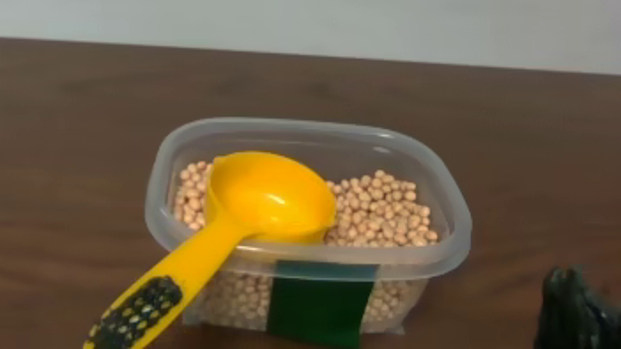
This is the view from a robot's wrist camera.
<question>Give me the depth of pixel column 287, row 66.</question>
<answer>Approximately 58.4 centimetres.</answer>
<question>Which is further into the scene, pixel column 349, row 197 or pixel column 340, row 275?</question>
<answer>Pixel column 349, row 197.</answer>
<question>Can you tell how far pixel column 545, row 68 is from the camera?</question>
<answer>Approximately 66.2 centimetres.</answer>
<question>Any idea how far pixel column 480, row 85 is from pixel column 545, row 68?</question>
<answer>Approximately 10.6 centimetres.</answer>
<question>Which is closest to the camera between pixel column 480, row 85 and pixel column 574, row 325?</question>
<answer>Pixel column 574, row 325.</answer>
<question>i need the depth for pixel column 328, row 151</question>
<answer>Approximately 35.0 centimetres.</answer>
